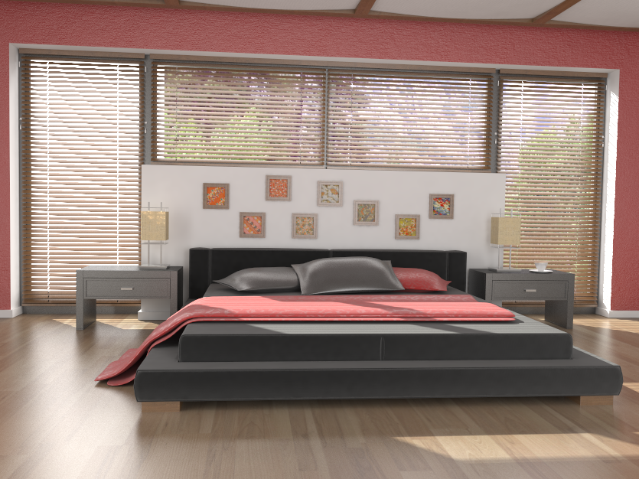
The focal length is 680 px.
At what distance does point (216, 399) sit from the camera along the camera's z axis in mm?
2919

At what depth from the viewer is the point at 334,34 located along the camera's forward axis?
543cm

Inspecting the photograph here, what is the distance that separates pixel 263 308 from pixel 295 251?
1.71 meters

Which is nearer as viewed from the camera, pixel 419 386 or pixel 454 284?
pixel 419 386

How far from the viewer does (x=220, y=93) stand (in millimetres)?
5601

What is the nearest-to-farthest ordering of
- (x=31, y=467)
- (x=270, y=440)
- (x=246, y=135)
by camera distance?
1. (x=31, y=467)
2. (x=270, y=440)
3. (x=246, y=135)

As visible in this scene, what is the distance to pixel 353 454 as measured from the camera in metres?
2.44

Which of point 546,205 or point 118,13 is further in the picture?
point 546,205

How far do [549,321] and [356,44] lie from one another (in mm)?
2723

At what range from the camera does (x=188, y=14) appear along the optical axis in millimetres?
5315

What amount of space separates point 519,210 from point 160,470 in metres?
4.32

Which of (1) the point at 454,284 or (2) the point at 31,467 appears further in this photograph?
(1) the point at 454,284

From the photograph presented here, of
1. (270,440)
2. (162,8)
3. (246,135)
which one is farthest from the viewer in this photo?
(246,135)

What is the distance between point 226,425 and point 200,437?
0.16 m

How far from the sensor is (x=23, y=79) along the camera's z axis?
17.7 feet

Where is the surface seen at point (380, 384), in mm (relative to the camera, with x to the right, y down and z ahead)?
(269, 638, 2978)

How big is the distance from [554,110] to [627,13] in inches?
45.1

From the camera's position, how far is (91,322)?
505 centimetres

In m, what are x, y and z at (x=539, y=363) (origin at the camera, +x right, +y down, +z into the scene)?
(1.02, 0.57, 3.12)

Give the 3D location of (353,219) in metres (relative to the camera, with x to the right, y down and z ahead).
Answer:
(0.27, -0.16, 5.40)

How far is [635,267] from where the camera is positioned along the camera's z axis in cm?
577

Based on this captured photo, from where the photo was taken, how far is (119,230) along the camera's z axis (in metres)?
5.53

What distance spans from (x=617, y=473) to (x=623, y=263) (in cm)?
385
